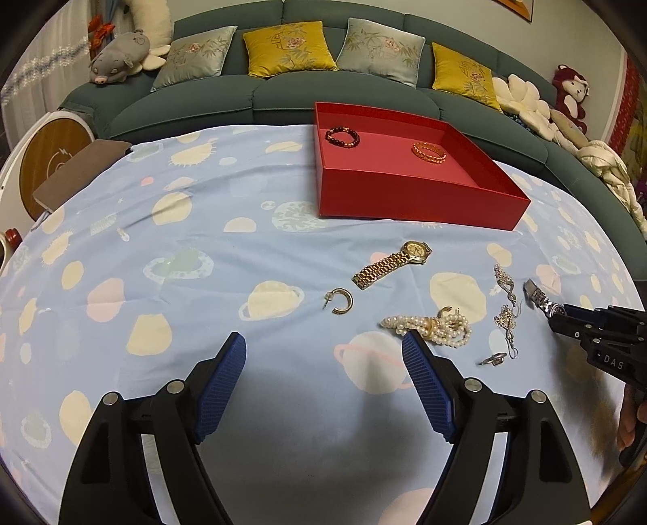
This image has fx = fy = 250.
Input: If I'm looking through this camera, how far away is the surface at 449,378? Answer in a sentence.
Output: The surface at 449,378 has a depth from the camera of 8cm.
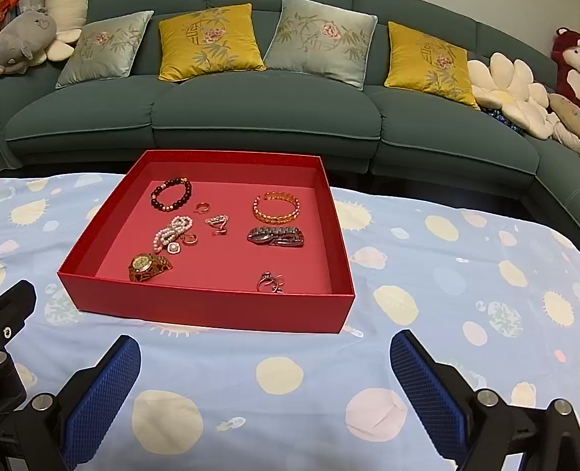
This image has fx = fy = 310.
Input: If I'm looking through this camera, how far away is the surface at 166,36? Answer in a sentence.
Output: The surface at 166,36 has a depth from the camera of 105cm.
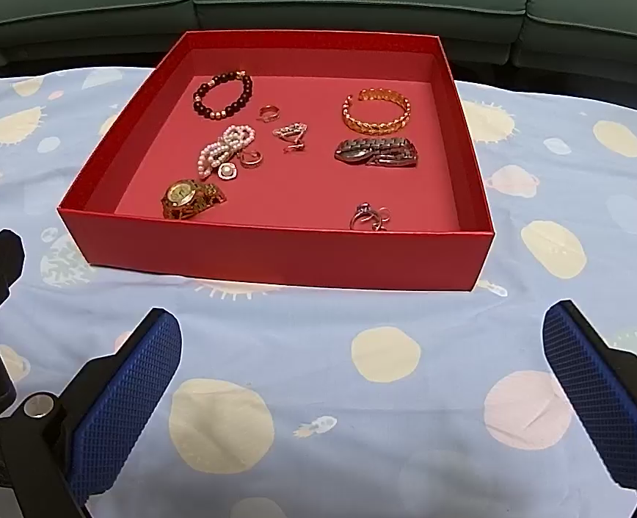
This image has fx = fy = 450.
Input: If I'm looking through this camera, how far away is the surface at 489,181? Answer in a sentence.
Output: The surface at 489,181 has a depth from the camera of 30cm.
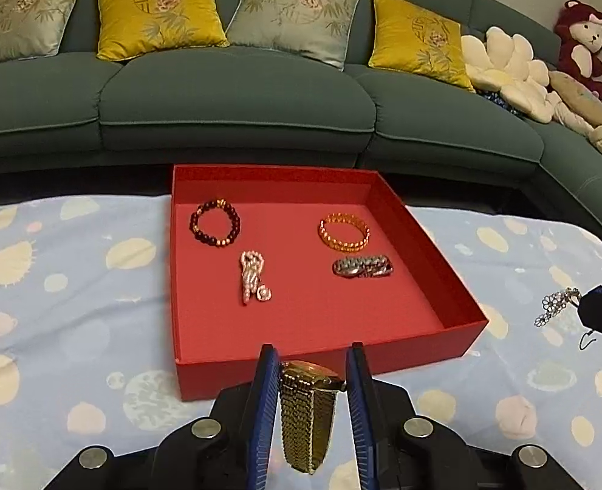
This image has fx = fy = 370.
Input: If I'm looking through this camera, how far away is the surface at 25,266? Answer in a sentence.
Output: The surface at 25,266 has a depth from the camera of 29cm.
